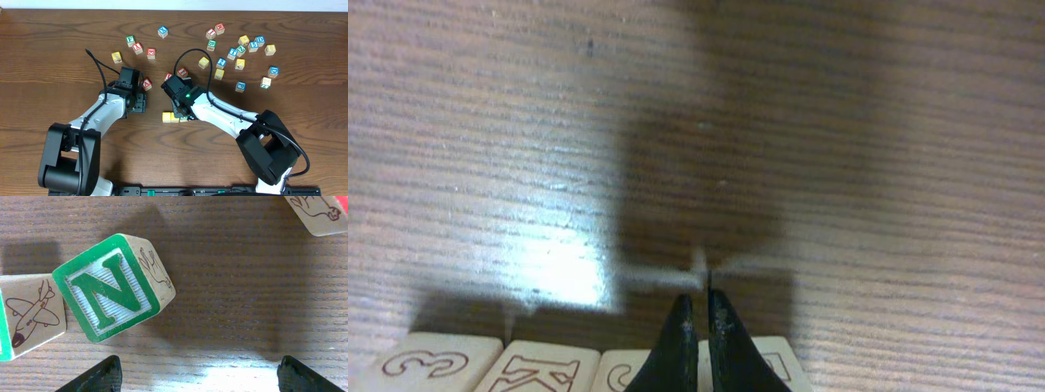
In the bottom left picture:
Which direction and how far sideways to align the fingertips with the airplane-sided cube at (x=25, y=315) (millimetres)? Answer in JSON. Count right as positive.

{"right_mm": -66}

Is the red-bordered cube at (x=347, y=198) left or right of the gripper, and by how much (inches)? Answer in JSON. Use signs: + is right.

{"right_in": 1.7}

